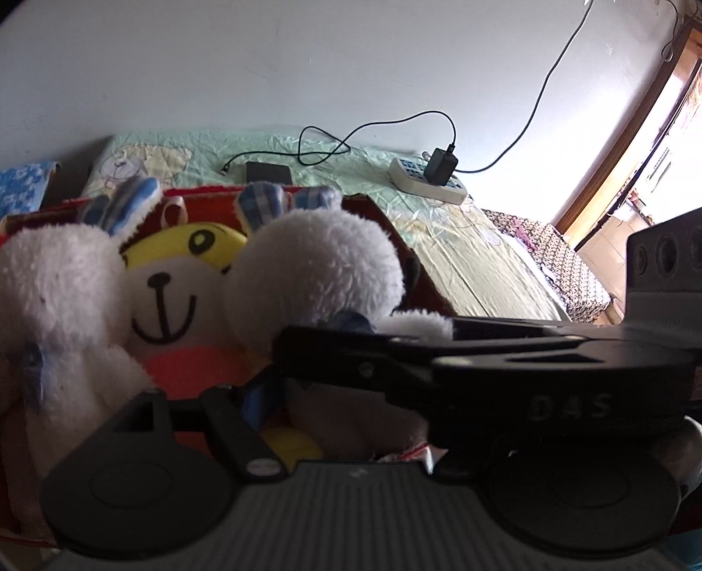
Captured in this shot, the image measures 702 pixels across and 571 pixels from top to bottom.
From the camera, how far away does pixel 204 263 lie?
0.157m

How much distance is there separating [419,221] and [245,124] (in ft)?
1.261

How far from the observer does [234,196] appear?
0.677ft

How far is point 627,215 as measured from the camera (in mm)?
1680

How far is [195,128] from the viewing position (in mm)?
505

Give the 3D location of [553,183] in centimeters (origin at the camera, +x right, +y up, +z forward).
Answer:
(76.7, 43.8, 109.9)

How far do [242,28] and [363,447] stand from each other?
612 mm

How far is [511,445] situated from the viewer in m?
0.066

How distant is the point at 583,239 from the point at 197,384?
188.5 cm

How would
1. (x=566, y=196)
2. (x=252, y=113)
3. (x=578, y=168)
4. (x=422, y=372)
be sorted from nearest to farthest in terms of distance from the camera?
(x=422, y=372) → (x=252, y=113) → (x=578, y=168) → (x=566, y=196)

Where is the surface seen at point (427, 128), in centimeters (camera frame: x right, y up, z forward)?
(16.0, 40.4, 72.2)

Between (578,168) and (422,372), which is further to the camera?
(578,168)

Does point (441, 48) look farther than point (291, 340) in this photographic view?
Yes

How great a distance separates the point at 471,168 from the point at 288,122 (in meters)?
0.560

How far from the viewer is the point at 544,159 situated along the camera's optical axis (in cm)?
96.7

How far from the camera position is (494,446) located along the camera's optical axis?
66 mm

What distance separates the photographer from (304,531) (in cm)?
4.2

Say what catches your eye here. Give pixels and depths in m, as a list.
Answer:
- bunny [316, 268]: 0.125 m
- white power strip [436, 193]: 0.621 m
- yellow tiger [175, 281]: 0.146 m
- box [205, 193]: 0.195 m
- black phone [269, 171]: 0.465 m
- pale green sheet [461, 245]: 0.551 m
